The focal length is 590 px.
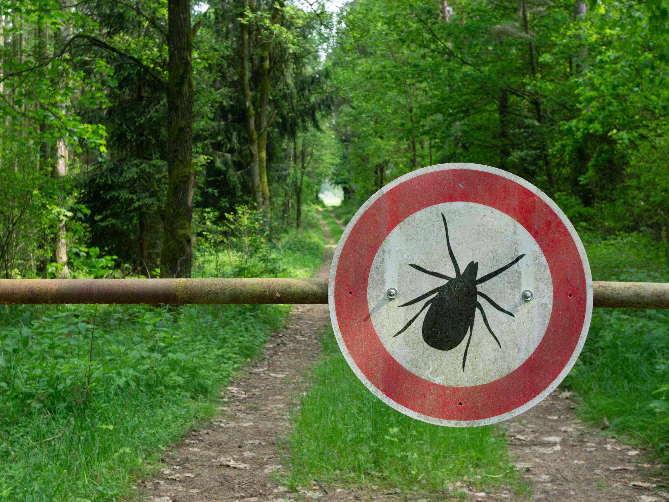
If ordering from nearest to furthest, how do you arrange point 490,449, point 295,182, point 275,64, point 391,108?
point 490,449 → point 275,64 → point 391,108 → point 295,182

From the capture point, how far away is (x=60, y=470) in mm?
3863

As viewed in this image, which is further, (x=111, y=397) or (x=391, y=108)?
(x=391, y=108)

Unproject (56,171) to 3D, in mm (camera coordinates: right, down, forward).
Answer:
(-6917, -1982, 14857)

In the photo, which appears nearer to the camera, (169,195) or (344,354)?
(344,354)

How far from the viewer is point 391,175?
38.5 metres

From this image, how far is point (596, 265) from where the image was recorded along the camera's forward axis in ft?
35.0

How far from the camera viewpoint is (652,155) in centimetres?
1033

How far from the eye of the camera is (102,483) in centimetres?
399

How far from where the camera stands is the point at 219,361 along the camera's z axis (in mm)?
7879

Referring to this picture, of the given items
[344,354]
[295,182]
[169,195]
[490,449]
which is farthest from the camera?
[295,182]

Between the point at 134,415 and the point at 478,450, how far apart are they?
2895 millimetres

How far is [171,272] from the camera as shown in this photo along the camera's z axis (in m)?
9.85

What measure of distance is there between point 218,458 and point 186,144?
623 cm

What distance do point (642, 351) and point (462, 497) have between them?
3.94 meters

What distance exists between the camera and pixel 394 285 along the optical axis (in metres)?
1.57

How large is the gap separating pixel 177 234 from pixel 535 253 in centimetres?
896

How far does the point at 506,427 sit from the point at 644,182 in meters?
6.70

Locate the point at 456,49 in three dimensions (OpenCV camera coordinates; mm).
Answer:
(3681, -6083, 17829)

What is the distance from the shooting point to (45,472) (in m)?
3.80

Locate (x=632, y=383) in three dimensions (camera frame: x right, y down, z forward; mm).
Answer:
(3186, 1421, 6285)

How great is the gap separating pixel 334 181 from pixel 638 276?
52.6 m

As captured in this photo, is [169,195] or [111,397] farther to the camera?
[169,195]
